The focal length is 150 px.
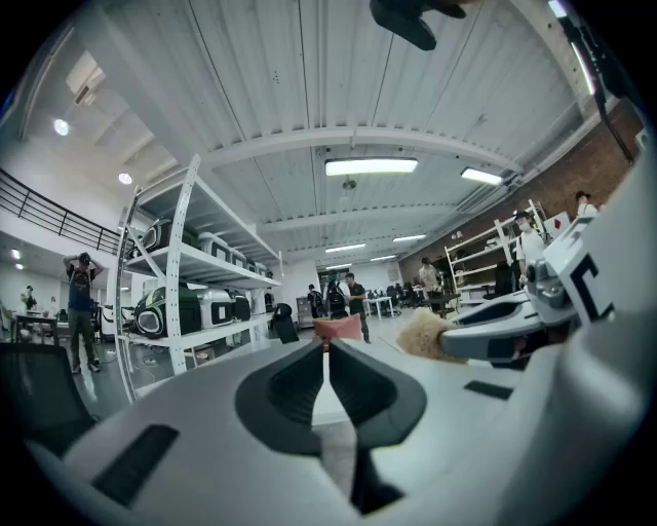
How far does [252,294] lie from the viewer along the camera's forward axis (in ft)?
7.714

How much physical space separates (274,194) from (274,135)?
1.115 m

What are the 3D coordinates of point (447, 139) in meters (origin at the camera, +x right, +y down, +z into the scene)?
(1.681, -1.765, 1.517)

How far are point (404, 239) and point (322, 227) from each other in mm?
2900

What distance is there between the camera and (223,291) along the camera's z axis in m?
1.004

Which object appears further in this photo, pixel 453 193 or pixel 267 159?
pixel 453 193

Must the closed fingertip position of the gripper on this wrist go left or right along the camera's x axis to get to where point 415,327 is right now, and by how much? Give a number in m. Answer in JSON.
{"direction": "right", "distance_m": 0.093}

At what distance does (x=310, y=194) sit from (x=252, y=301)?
2.063m

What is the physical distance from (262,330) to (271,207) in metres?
2.164

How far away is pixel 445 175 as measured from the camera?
2.430 metres

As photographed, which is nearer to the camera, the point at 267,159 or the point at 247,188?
the point at 267,159

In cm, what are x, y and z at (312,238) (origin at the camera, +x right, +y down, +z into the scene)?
(-44.9, -73.7, 450.5)

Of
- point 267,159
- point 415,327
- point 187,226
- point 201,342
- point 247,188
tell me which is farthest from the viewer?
point 247,188

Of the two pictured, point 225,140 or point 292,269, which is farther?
point 292,269

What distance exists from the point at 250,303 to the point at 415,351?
258.4 cm

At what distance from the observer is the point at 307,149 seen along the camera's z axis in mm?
1686

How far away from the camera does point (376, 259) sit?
5.353 meters

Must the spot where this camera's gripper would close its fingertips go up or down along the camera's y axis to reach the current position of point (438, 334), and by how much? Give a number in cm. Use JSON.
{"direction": "down", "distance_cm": 2.3}

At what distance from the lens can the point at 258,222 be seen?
3010 millimetres

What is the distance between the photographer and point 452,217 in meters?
4.174

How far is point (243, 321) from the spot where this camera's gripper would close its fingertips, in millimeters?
1355

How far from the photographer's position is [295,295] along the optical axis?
213.36 inches

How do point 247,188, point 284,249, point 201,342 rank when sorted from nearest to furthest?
point 201,342, point 247,188, point 284,249

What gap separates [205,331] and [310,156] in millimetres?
2155

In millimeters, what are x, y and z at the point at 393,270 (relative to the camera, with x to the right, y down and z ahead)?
(2488, 255, 5633)

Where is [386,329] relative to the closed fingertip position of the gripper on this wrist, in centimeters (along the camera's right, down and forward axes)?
(162.6, 177.2, 390.7)

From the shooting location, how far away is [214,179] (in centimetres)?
154.7
